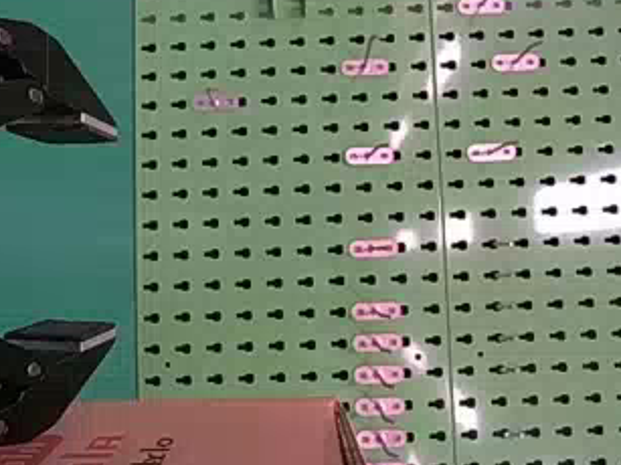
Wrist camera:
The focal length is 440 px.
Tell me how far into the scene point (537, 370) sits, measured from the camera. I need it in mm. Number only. 725
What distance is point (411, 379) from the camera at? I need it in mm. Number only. 722
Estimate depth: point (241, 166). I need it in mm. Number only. 729
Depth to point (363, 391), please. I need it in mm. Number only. 721
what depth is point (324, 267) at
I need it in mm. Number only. 725
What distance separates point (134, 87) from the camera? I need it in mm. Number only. 735
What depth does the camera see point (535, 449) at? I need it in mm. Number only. 720
